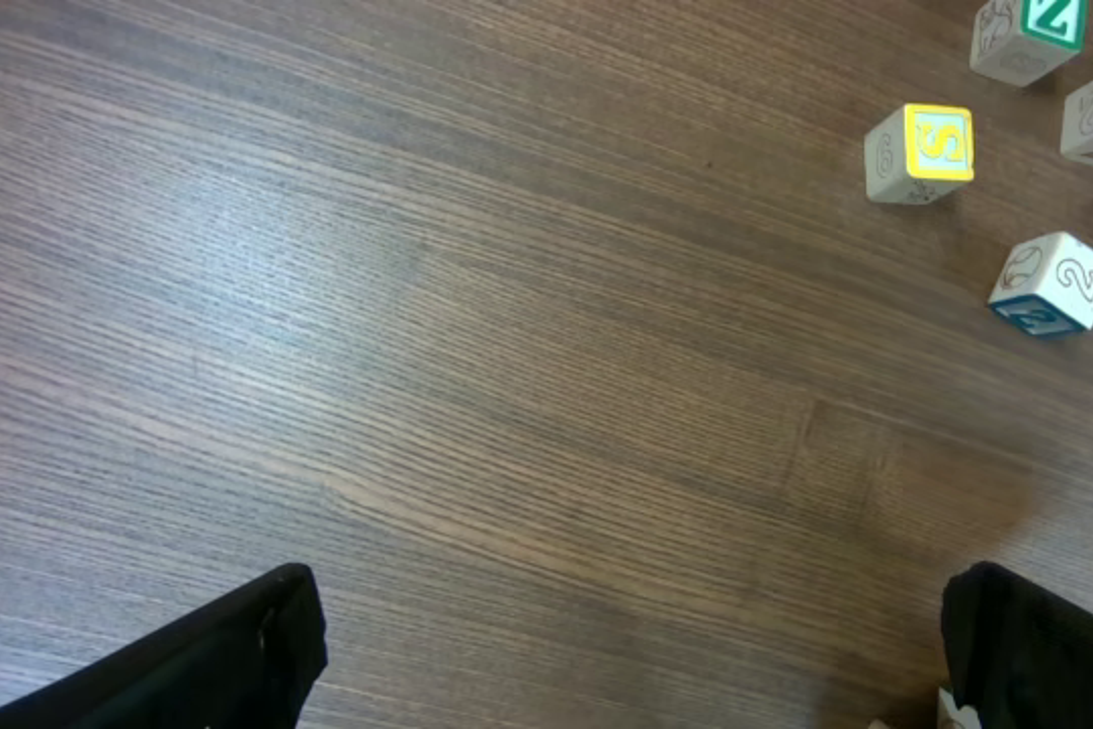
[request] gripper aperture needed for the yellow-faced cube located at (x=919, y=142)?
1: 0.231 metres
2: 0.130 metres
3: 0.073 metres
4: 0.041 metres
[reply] 4
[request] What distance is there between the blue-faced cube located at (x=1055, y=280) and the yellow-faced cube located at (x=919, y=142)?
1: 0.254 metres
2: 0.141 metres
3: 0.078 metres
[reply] 3
